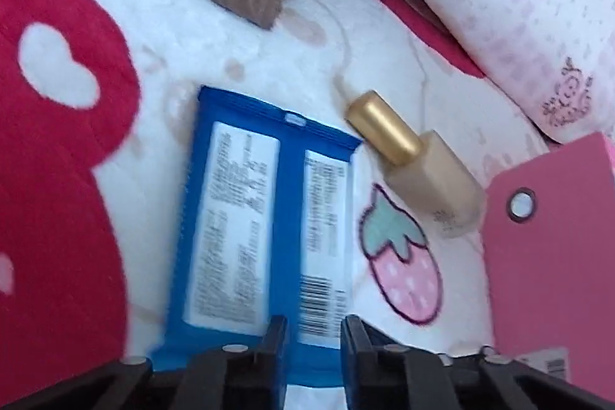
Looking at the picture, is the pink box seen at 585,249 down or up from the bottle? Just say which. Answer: down
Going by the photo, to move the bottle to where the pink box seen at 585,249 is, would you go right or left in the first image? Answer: right
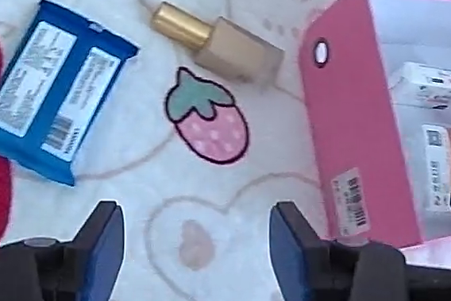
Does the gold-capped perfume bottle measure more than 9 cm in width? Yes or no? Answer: no
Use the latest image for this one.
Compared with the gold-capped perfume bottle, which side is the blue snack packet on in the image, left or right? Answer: left
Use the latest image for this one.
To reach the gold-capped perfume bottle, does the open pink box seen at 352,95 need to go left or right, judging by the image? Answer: left
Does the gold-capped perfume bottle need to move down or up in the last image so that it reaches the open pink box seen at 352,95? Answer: down
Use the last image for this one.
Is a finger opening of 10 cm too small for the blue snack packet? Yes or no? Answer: no
